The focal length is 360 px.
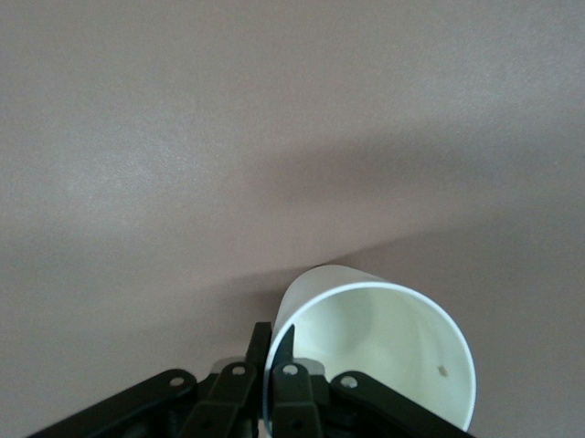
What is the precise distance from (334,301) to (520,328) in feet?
0.368

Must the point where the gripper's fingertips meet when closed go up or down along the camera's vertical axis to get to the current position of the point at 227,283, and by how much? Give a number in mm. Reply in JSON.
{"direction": "up", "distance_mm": 28}

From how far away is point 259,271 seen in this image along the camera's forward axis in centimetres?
20.0

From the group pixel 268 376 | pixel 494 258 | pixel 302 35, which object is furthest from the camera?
pixel 494 258

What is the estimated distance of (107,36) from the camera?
179 millimetres

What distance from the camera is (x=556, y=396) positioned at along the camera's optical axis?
0.215 metres

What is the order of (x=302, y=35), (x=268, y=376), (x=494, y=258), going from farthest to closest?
(x=494, y=258) > (x=302, y=35) > (x=268, y=376)

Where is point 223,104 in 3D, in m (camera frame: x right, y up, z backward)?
(-0.038, 0.062, -0.185)

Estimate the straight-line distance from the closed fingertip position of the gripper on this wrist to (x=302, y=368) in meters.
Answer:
0.044

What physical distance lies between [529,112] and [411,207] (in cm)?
8.0

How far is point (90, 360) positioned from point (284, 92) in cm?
19.0

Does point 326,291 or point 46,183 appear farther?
point 46,183

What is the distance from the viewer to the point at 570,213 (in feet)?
0.647

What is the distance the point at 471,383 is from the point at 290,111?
0.150 metres

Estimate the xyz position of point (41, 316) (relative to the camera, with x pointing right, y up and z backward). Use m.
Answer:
(-0.146, -0.054, -0.202)

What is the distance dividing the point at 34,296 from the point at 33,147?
8.4cm

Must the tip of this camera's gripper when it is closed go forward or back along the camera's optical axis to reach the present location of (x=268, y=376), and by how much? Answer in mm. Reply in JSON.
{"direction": "back", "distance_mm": 41}

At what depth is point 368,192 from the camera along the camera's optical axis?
0.636 feet

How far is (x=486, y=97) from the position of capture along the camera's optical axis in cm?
18.7

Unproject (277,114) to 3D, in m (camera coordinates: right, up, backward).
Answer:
(-0.009, 0.057, -0.187)

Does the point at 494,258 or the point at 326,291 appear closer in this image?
the point at 326,291

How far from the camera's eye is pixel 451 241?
0.652 ft

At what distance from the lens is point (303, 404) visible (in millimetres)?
96

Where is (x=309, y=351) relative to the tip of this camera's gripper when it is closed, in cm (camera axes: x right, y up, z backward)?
(1.9, -1.3, -4.3)

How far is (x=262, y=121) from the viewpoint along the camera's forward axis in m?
0.187

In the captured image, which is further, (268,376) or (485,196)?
(485,196)

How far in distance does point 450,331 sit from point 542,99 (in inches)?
5.34
